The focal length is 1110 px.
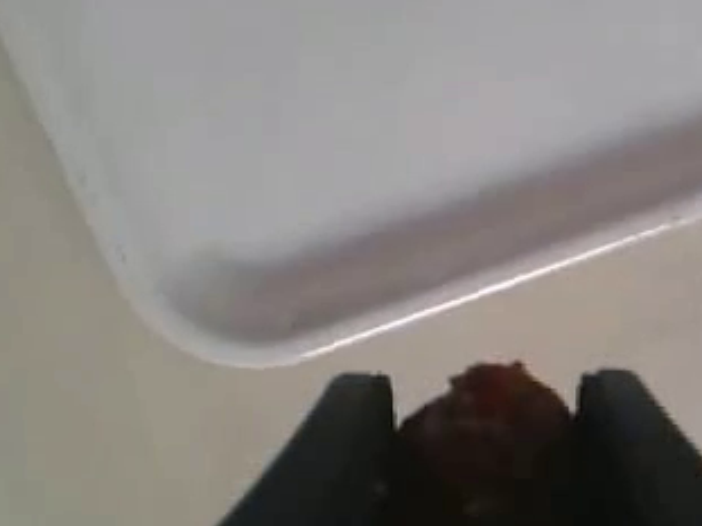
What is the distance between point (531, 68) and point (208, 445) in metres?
0.114

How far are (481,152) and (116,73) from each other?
0.259 feet

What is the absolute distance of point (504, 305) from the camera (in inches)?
10.07

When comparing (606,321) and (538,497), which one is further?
(606,321)

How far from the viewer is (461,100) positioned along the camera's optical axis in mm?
238

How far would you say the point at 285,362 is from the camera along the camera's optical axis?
0.256 m

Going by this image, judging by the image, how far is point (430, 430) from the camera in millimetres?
109

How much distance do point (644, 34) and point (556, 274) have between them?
0.058 m

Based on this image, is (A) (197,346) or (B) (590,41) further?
(A) (197,346)

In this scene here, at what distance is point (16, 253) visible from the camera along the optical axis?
250 millimetres

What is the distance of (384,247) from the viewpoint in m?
0.250

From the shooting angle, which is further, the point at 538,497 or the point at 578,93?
the point at 578,93

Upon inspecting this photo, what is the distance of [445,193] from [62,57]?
0.085m

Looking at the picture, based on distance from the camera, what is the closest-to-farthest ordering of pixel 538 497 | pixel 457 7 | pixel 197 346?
1. pixel 538 497
2. pixel 457 7
3. pixel 197 346

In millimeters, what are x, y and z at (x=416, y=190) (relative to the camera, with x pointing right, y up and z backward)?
(14, 16, -245)

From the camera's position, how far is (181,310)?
254 millimetres

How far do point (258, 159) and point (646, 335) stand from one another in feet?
0.324

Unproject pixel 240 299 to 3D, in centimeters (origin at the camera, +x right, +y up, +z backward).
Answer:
(-2.4, -0.8, -25.4)

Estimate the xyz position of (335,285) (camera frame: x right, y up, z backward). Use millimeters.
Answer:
(-3, -5, -253)

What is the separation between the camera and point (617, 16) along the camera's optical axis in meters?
0.230

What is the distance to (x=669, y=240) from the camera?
250 millimetres

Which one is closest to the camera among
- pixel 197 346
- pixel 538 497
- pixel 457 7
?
pixel 538 497

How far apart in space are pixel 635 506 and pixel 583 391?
2.4 centimetres
